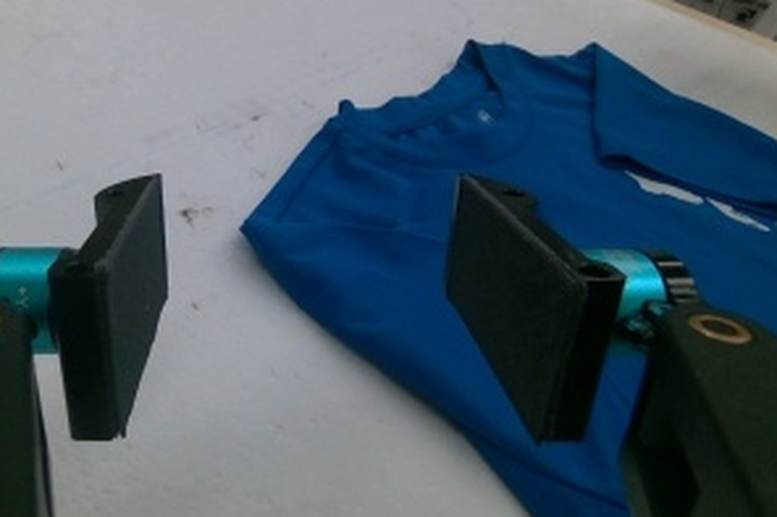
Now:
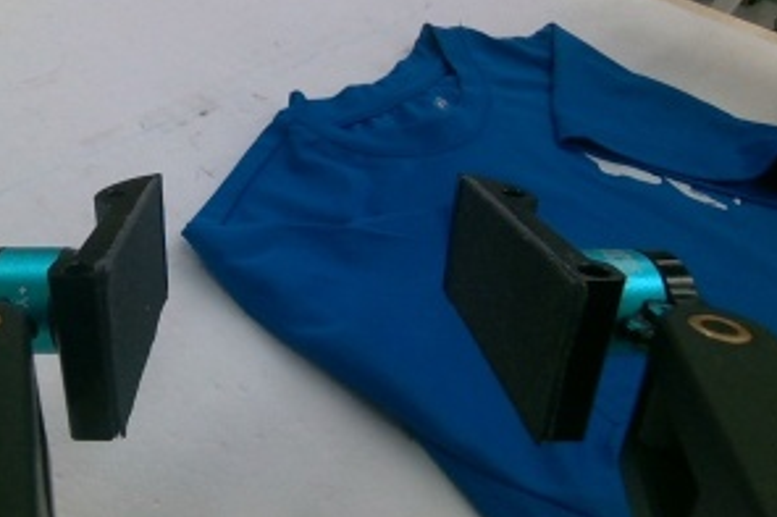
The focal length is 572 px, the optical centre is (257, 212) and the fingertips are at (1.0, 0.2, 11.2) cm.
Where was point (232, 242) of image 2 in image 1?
[286, 240]
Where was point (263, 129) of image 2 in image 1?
[314, 135]
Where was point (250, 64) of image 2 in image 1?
[300, 73]
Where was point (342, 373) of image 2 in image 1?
[391, 367]
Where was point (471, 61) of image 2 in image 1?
[513, 78]
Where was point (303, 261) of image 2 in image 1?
[353, 260]
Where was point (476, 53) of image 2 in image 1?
[518, 70]
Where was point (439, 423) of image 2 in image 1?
[484, 417]
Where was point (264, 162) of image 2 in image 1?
[315, 166]
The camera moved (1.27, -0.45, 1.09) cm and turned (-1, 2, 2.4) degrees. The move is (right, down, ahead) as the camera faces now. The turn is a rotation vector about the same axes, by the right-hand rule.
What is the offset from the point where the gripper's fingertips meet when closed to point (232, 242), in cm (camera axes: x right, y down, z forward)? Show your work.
In image 1: (286, 240)
Lens distortion: small
Without the rotation = (286, 240) rotated by (1, -2, -2.4) degrees = (267, 229)
Disparity in x = 267 − 232 = 35 px
Pixels from centre = 267 − 257 = 10 px
Depth = (focal length × move right − pixels from centre × move ahead) / disparity = (572 × 1.27 − 10 × 1.09) / 35 = (726.44 − 10.9) / 35 = 715.54 / 35 = 20.4 cm
Right of the camera = (x − centre x) × depth / focal length = (232 − 257) × 20.4 / 572 = -0.9 cm
Down from the camera = (y − centre y) × depth / focal length = (242 − 212) × 20.4 / 572 = 1.1 cm
From the fingertips = (right, down, depth) − fingertips = (-0.9, 1.1, 20.4) − (1.0, 0.2, 11.2) = (-1.9, 0.9, 9.2) cm
Between the fingers? no
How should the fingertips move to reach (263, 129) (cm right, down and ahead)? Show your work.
In image 1: (314, 135)
Lens distortion: small
Without the rotation = (314, 135) rotated by (1, -2, -2.4) degrees = (291, 123)
Disparity in x = 291 − 263 = 28 px
Pixels from centre = 291 − 257 = 34 px
Depth = (focal length × move right − pixels from centre × move ahead) / disparity = (572 × 1.27 − 34 × 1.09) / 28 = (726.44 − 37.06) / 28 = 689.38 / 28 = 24.6 cm
Right of the camera = (x − centre x) × depth / focal length = (263 − 257) × 24.6 / 572 = 0.3 cm
Down from the camera = (y − centre y) × depth / focal length = (129 − 212) × 24.6 / 572 = -3.6 cm
From the fingertips = (right, down, depth) − fingertips = (0.3, -3.6, 24.6) − (1.0, 0.2, 11.2) = (-0.7, -3.8, 13.4) cm
Between the fingers? no
